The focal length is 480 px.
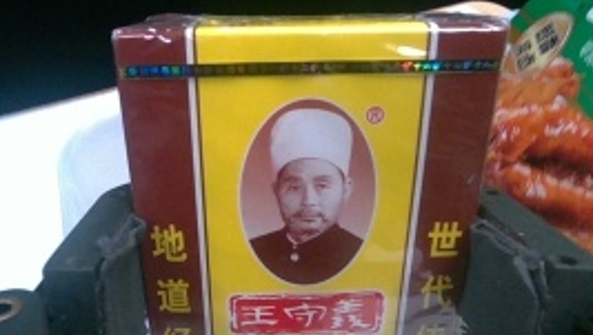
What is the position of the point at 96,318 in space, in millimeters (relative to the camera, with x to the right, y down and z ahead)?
(-29, 22, 68)

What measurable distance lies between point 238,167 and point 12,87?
979 mm

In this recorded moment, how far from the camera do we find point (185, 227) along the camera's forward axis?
0.083 meters

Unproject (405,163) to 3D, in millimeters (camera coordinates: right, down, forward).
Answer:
(18, -1, 83)

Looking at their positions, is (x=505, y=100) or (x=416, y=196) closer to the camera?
(x=416, y=196)

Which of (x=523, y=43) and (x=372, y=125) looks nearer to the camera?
(x=372, y=125)

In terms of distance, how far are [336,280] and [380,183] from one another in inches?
0.78

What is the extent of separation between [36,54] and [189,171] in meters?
0.950

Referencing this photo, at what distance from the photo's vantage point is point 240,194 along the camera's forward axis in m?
0.082

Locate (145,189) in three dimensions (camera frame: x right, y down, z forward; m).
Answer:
(-0.026, 0.004, 0.081)

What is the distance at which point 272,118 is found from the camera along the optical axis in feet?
0.259

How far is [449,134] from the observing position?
8.2 cm

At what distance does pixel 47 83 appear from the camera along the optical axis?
92.0 cm

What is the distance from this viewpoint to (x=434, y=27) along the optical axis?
76mm

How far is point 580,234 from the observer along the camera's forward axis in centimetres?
13.8

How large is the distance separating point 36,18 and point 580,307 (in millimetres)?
970

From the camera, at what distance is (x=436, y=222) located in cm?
8.7

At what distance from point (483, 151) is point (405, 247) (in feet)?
0.068

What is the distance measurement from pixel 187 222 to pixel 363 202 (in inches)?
1.21

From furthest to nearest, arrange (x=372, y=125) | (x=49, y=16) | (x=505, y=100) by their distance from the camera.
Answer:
(x=49, y=16)
(x=505, y=100)
(x=372, y=125)

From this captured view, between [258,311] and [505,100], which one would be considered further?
[505,100]

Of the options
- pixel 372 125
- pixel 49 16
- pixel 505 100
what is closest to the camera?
pixel 372 125

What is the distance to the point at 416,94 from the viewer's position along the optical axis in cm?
7.9
